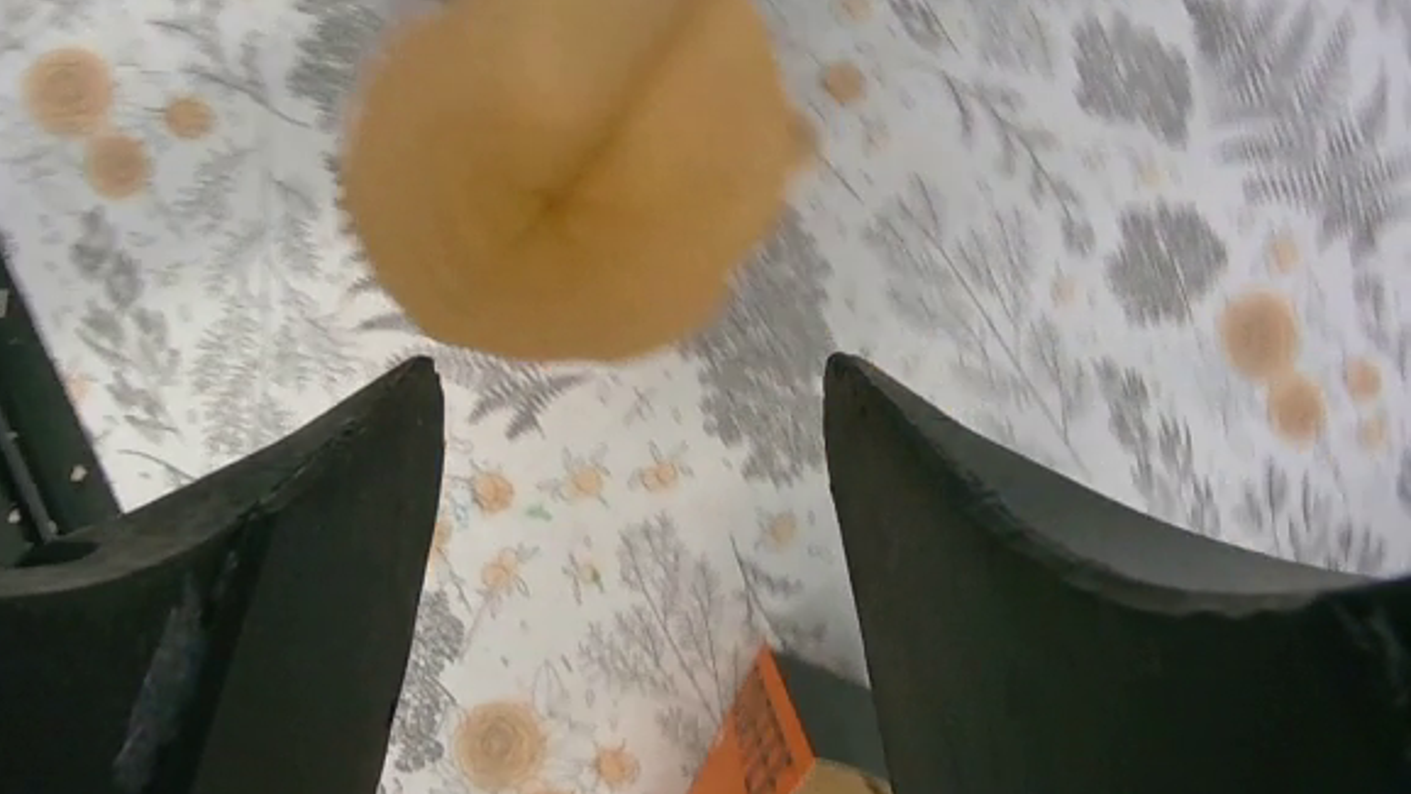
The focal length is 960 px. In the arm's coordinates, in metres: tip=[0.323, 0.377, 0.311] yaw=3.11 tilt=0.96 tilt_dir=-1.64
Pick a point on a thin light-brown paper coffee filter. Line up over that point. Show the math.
Thin light-brown paper coffee filter: pixel (577, 145)
Where the gripper would land: (611, 371)
Offset right in the image ≈ -0.009 m
Offset up in the image ≈ 0.052 m
Image right, in the arm's axes = (cos(yaw), sin(yaw)) = (cos(3.11), sin(3.11)) = (-1.000, 0.032)
Image up, in the arm's axes = (-sin(yaw), cos(yaw)) = (-0.032, -1.000)
Move = offset right * image right + offset up * image up = -0.009 * (-1.000, 0.032) + 0.052 * (-0.032, -1.000) = (0.007, -0.052) m
Target = tip + move = (0.323, 0.377) + (0.007, -0.052) = (0.330, 0.325) m
Distance to move = sqrt(0.007^2 + (-0.052)^2) = 0.052 m
Already lined up (within 0.02 m)? 0.052 >= 0.02, so no
